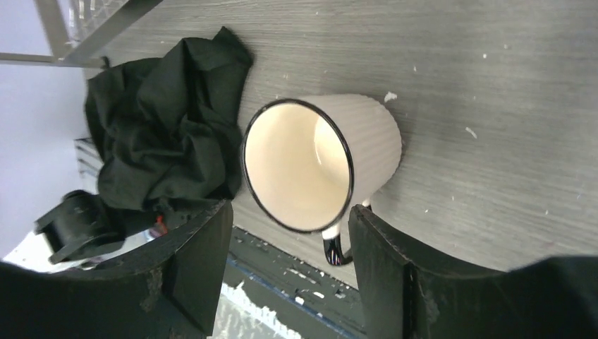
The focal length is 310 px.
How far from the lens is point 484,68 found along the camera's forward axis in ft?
0.657

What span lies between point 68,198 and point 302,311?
338 mm

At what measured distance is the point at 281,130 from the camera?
0.716ft

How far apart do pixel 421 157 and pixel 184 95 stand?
0.244 meters

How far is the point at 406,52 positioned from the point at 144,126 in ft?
0.921

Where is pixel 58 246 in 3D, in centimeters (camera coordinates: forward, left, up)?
(38.7, 30.3, -9.3)

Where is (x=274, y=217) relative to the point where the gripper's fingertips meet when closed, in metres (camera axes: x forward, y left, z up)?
(0.067, 0.012, -0.013)

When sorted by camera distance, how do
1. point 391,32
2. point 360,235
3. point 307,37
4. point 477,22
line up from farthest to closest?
point 307,37 → point 391,32 → point 477,22 → point 360,235

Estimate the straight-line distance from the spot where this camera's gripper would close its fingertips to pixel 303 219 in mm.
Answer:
61

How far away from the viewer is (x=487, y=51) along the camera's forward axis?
197 mm

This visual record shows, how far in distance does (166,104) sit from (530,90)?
0.327 m

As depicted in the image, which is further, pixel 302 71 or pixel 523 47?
pixel 302 71

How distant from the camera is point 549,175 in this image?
194mm

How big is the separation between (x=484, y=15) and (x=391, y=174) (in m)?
0.120

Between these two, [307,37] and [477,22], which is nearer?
[477,22]

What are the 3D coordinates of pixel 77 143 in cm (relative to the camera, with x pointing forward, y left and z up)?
(66.3, 47.8, 6.7)

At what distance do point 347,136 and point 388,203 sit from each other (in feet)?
0.386

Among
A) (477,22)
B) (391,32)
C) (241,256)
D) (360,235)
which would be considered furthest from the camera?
(241,256)

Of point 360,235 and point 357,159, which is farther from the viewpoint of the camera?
point 357,159

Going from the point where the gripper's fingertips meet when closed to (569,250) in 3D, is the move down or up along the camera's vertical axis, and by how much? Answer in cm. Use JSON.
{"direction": "down", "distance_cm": 3.2}

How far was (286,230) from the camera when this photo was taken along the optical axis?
34.9cm

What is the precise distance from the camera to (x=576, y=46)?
173 mm

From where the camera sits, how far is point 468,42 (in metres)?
0.202

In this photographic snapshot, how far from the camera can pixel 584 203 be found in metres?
0.187

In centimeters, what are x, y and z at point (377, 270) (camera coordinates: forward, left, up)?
(9.9, -2.7, -3.2)

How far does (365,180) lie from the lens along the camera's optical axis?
0.610ft

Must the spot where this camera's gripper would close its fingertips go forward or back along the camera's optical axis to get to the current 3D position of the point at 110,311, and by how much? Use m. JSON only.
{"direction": "back", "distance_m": 0.096}
